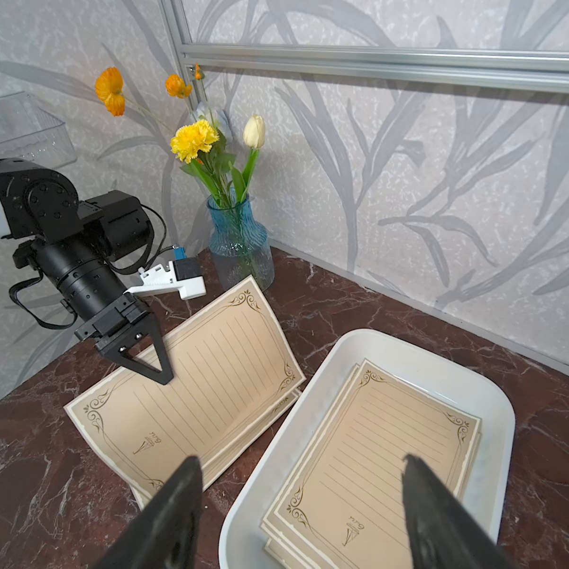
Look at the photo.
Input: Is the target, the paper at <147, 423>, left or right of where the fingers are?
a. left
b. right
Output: a
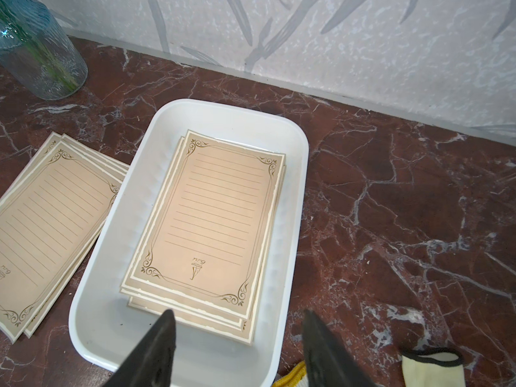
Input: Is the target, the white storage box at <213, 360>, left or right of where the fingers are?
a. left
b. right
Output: a
